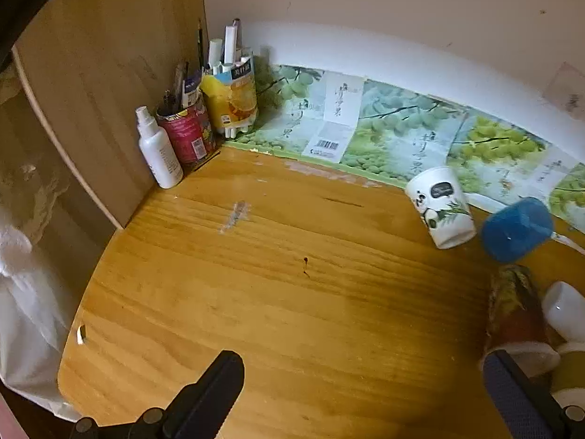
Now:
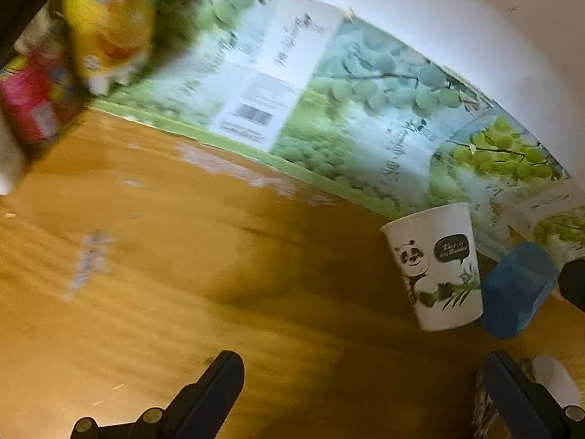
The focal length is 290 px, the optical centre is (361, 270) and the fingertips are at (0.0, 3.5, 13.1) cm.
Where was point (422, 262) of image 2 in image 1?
[425, 201]
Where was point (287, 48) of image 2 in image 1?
[339, 104]
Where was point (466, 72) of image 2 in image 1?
[440, 92]
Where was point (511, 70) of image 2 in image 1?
[465, 79]
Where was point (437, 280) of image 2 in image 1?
[435, 209]
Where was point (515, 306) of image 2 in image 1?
[506, 232]
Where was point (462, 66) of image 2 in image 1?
[438, 90]
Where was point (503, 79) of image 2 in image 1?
[465, 89]
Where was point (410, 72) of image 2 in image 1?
[411, 103]
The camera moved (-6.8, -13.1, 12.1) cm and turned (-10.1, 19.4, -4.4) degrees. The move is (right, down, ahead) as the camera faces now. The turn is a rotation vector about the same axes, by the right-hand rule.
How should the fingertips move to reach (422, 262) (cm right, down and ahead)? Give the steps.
Same point in image 1: (425, 201)
Lens distortion: small
Corrected for the turn = (425, 201) rotated by (10.1, -19.4, 4.4) degrees = (334, 147)
Shift in y = 147 - 262 = -115 px
Pixels from centre = 147 - 270 = -123 px
Depth = (focal length * move down - pixels from centre * move ahead) / shift = (290 * (-13.1) - (-123) * 12.1) / (-115) = (-3799 - (-1488.3)) / (-115) = -2310.7 / (-115) = 20.1 cm
Right of the camera = (x - centre x) * depth / focal length = (422 - 361) * 20.1 / 290 = 4.2 cm
Down from the camera = (y - centre y) * depth / focal length = (262 - 270) * 20.1 / 290 = -0.6 cm
From the fingertips = (right, down, depth) - fingertips = (4.2, -0.6, 20.1) - (0.0, 3.5, 13.1) = (4.2, -4.1, 7.0) cm
Is that point where the fingertips would close? no
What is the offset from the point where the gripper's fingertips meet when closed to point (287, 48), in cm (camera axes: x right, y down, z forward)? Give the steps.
Same point in image 1: (339, 104)
Lens distortion: too large to triangulate
Depth by eye ~ 20.0 cm
Right of the camera ~ -6.8 cm
Down from the camera ~ -20.2 cm
From the fingertips = (right, down, depth) - fingertips = (-6.8, -20.2, 20.0) - (0.0, 3.5, 13.1) = (-6.8, -23.7, 6.9) cm
Is that point where the fingertips would close? no
